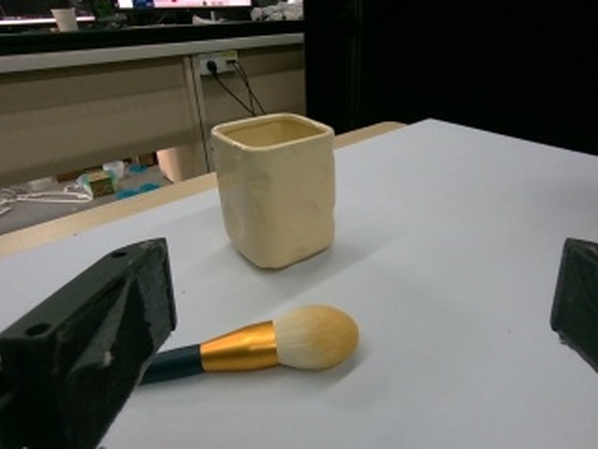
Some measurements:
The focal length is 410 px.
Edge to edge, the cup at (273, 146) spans 8.9 cm.
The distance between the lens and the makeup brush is 23.5 cm.
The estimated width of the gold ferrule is 2.2 cm.
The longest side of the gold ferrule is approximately 4.5 cm.
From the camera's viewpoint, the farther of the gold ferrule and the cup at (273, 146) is the cup.
